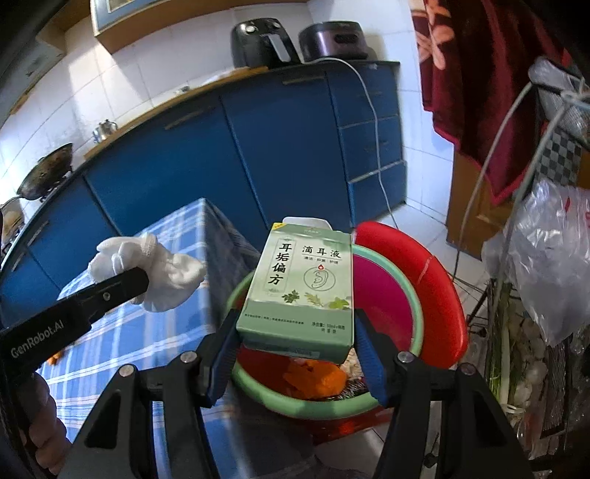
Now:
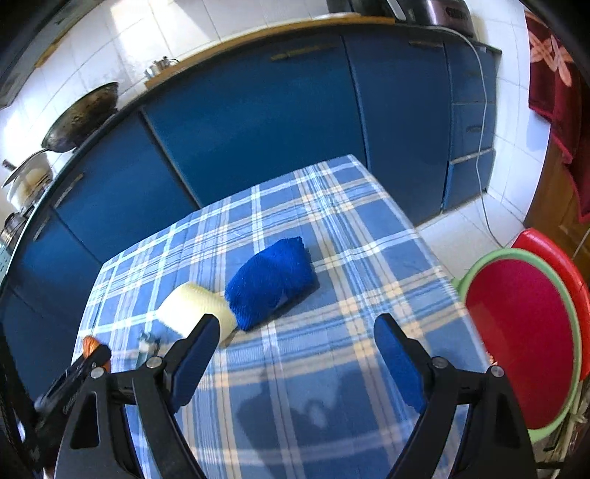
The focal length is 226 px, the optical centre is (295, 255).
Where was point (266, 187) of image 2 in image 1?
[149, 229]
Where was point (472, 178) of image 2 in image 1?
[379, 193]
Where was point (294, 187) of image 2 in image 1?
[162, 226]
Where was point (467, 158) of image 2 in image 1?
[369, 175]
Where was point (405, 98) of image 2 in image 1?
[284, 135]
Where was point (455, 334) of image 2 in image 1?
[192, 297]
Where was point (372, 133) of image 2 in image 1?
[255, 172]
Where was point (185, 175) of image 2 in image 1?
[116, 223]
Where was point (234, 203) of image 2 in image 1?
hidden
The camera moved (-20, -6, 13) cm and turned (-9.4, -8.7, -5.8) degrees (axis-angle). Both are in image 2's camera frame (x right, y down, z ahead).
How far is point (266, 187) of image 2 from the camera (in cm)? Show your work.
In image 1: (149, 229)
Lens distortion: too large to triangulate
Depth ~ 31.9 cm
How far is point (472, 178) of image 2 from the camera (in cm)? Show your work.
In image 1: (379, 193)
Lens distortion: too large to triangulate
Depth ~ 75.1 cm
